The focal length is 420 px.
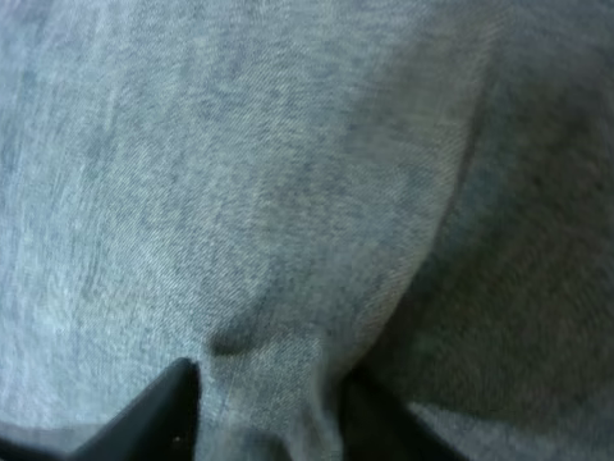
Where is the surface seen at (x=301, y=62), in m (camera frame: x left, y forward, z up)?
(0.001, 0.086, 0.035)

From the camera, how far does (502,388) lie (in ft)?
0.289

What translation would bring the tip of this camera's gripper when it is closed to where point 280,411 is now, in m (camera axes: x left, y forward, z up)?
(-0.003, 0.002, -0.008)

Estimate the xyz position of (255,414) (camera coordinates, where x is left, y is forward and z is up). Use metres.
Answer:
(0.012, 0.098, -0.044)

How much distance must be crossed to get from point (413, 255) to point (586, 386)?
0.041 meters

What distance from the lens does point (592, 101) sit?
7.9 centimetres

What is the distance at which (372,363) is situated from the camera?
9.4 centimetres

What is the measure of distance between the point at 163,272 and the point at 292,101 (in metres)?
0.052

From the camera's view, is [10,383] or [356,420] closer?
[356,420]

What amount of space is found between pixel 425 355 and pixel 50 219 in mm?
106

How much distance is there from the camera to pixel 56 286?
4.53 inches

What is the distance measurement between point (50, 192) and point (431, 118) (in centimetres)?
10.2

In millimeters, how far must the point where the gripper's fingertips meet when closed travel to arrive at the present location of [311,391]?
11

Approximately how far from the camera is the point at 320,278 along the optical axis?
0.299 ft

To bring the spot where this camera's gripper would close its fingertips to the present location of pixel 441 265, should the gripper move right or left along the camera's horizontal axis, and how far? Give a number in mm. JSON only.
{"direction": "right", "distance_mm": 37}

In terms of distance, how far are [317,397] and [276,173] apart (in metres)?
0.051

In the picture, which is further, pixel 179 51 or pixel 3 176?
pixel 3 176

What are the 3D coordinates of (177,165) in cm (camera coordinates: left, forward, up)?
(3.2, 9.8, 1.6)

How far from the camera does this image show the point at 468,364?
0.089m

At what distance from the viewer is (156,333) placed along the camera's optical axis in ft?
0.344

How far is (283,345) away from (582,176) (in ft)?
0.221

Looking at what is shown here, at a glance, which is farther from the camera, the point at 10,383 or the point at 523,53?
the point at 10,383

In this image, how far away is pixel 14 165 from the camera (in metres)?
0.115

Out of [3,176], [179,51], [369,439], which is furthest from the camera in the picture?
[3,176]

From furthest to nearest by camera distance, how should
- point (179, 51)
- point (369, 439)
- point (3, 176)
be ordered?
point (3, 176), point (179, 51), point (369, 439)

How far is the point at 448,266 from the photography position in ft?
0.284

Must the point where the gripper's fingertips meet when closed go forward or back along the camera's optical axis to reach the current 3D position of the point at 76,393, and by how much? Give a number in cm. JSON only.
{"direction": "forward", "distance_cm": 2.7}
